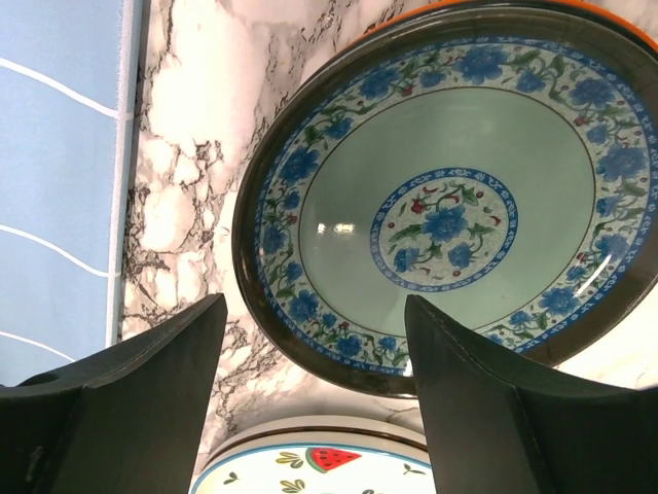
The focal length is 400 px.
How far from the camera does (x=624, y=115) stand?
11.6 cm

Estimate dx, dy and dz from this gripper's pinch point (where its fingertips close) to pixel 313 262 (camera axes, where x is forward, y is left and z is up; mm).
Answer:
(3, 1, 15)

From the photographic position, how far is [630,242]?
5.57 inches

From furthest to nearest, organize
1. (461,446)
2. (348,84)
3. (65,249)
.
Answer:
(65,249)
(348,84)
(461,446)

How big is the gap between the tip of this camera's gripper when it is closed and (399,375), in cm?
6.0

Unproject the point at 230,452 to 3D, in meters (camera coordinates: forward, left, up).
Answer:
(0.243, 0.061, -0.122)

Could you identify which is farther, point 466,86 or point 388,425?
point 388,425

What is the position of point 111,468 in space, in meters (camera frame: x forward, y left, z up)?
(0.074, 0.041, -0.040)

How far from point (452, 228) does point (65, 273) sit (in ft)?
0.630

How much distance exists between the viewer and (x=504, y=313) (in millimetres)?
169

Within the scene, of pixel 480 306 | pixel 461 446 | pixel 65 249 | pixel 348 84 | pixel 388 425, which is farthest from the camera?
pixel 388 425

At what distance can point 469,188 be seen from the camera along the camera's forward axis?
137 mm

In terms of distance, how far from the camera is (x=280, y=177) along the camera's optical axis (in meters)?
0.125

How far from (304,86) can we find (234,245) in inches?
2.12

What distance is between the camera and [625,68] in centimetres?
10.6

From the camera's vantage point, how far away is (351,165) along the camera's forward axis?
0.130m

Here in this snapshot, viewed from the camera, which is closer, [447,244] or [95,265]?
[447,244]

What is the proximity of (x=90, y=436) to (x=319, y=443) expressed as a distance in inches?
6.95

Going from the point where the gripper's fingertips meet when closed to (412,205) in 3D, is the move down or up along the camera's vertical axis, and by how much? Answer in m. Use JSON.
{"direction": "up", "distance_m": 0.035}

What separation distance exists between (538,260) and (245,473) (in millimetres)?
234

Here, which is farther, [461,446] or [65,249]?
[65,249]

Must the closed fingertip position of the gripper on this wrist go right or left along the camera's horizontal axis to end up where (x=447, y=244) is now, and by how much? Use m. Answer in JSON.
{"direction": "right", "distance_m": 0.050}

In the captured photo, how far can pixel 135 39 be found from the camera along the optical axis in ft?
0.465

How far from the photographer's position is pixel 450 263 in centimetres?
15.6

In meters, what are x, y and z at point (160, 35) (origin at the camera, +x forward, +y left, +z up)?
(0.145, 0.062, 0.078)

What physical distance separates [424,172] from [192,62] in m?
0.095

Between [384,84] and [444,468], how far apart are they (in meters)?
0.103
